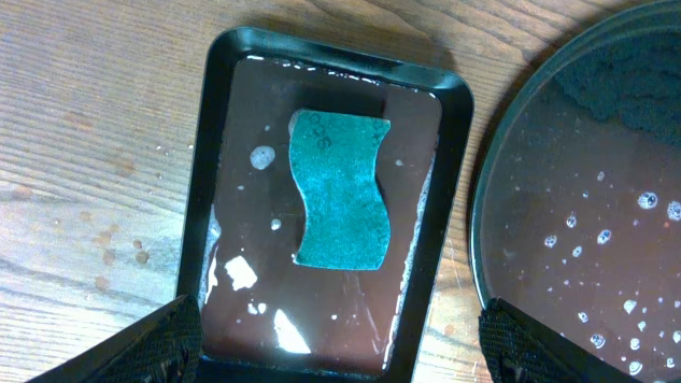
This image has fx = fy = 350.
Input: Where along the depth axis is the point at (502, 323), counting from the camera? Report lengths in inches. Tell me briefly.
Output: About 3.3 in from the camera.
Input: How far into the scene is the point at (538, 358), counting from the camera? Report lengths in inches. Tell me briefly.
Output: Depth: 2.7 in.
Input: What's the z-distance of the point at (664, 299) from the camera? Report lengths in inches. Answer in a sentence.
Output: I'd say 12.7 in.
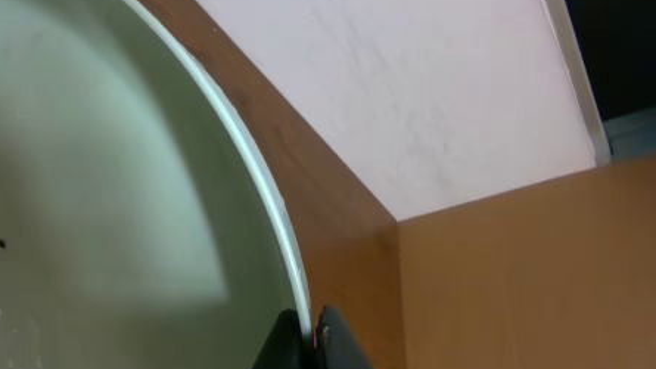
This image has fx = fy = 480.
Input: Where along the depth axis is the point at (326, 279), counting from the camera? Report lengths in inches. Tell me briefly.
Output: About 26.2 in from the camera.
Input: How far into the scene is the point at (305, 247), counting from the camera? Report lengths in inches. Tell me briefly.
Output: Depth: 25.4 in.
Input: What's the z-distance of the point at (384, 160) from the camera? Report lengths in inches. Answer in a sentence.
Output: I'd say 33.0 in.
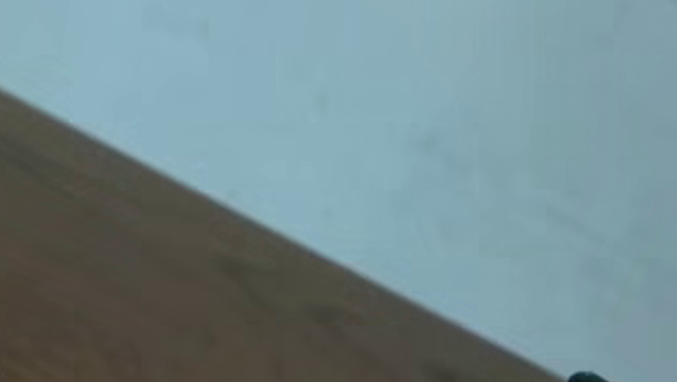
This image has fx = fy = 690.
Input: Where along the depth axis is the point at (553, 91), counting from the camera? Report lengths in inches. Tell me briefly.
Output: About 23.6 in from the camera.
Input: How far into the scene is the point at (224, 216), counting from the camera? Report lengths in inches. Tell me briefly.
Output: Depth: 24.6 in.
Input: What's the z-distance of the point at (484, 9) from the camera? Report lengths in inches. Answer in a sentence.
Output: I'd say 22.8 in.
